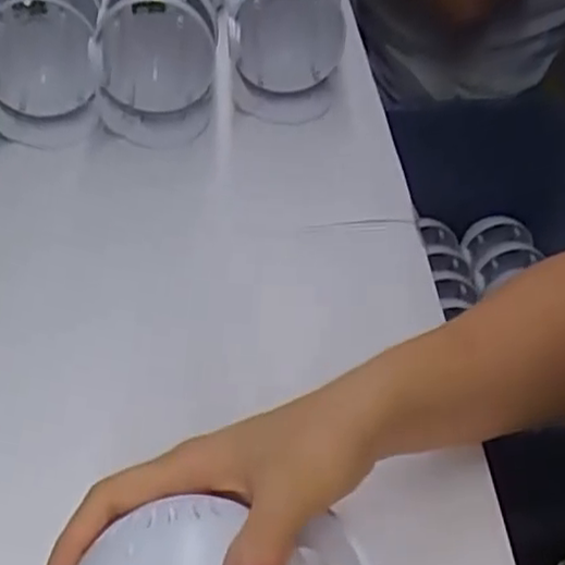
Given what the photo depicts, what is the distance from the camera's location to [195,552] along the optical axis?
284mm

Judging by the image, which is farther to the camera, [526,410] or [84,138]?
[84,138]

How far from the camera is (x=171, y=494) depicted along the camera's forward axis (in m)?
0.321

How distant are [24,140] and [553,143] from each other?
0.835 m

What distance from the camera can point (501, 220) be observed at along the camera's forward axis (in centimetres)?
110.3

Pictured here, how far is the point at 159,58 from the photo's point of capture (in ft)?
2.154

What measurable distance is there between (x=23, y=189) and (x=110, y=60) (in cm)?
15.0

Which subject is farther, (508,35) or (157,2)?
(508,35)

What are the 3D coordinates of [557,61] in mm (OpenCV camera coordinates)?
(395, -317, 1068)

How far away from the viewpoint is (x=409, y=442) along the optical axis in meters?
0.382

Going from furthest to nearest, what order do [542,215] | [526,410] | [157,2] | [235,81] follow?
[542,215], [235,81], [157,2], [526,410]

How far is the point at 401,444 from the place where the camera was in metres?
0.378

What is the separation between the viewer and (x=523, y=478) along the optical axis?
2.227 feet

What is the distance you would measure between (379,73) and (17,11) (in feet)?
1.657

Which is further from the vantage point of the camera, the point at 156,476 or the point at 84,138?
the point at 84,138

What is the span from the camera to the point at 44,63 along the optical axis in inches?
26.66

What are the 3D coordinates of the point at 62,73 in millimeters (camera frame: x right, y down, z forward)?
(-202, -192, 676)

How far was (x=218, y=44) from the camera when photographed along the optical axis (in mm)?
664

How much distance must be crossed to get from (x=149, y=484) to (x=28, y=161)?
46.0 cm

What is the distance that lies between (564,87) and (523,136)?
0.322 ft

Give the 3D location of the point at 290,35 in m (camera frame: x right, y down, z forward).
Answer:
(0.007, -0.227, 0.678)

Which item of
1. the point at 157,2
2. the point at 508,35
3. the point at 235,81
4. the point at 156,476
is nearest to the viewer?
the point at 156,476
